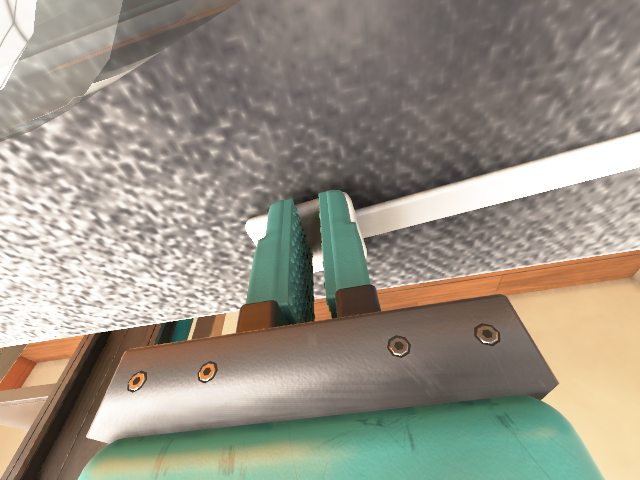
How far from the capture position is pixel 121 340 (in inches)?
21.93

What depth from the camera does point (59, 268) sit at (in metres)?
0.16

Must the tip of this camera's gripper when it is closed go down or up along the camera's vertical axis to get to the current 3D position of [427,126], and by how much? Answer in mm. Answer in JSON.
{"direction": "up", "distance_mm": 38}

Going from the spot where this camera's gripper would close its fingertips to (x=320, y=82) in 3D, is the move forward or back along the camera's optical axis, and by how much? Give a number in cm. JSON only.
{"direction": "back", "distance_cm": 3.4}

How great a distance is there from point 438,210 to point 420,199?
0.01 meters

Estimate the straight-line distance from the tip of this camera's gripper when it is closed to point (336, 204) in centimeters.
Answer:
2.6

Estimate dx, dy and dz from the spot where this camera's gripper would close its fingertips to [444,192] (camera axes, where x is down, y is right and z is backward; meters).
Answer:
(-0.015, 0.058, 0.005)

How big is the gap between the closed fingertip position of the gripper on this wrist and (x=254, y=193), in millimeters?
31

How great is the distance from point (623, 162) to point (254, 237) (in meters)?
0.16

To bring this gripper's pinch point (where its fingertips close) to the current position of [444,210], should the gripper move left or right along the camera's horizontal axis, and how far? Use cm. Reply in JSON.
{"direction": "right", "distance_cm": 6.1}

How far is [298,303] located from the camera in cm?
9.2

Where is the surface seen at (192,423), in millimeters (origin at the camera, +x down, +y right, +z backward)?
(37, -26, -58)

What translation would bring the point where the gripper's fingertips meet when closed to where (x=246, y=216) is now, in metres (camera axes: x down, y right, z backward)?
(-0.006, -0.033, -0.006)

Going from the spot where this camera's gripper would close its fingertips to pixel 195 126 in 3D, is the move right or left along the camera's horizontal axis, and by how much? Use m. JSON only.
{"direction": "left", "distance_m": 0.044}

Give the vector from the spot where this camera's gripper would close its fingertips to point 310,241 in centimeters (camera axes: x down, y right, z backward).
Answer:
(0.7, -0.2, -0.7)

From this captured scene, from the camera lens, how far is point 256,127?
0.351ft

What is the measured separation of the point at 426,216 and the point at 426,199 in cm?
1.0

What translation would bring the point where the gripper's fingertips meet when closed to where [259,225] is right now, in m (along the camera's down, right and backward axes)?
(-0.001, -0.026, 0.000)

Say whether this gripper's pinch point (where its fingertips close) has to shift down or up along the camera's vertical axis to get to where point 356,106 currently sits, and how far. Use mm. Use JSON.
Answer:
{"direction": "up", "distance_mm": 43}

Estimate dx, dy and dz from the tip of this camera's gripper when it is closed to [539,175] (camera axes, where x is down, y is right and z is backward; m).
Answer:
(-0.022, 0.096, 0.010)
